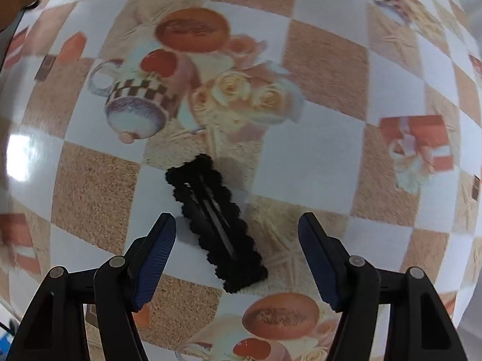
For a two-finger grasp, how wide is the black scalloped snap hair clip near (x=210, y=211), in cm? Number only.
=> 2.8
